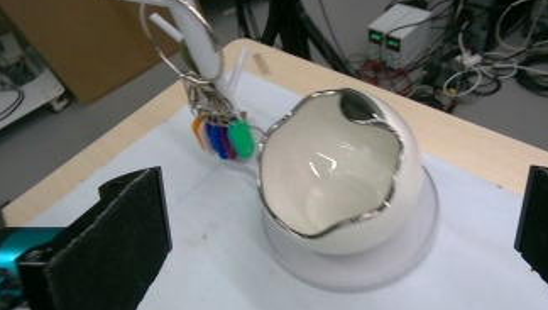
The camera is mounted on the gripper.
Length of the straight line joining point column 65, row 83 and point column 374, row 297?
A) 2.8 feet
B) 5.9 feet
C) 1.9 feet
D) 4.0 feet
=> B)
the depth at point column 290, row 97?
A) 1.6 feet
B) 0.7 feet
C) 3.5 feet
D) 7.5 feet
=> A)
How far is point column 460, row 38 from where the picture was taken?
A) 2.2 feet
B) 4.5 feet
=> B)
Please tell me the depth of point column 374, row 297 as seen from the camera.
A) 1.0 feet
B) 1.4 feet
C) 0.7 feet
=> A)
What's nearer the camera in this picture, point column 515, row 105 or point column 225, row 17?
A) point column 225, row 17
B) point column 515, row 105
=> B)
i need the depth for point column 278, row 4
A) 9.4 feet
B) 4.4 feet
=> B)
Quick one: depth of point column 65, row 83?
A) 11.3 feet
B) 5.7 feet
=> B)
